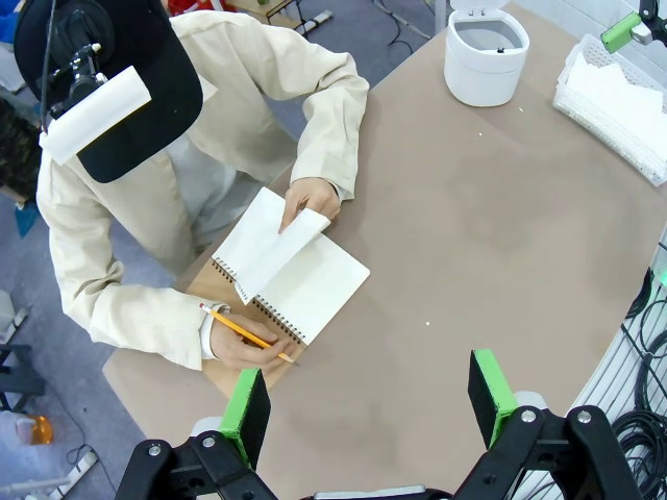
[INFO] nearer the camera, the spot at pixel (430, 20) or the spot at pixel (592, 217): spot at pixel (592, 217)
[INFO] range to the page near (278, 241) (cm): 51
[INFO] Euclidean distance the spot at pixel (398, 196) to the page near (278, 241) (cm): 20
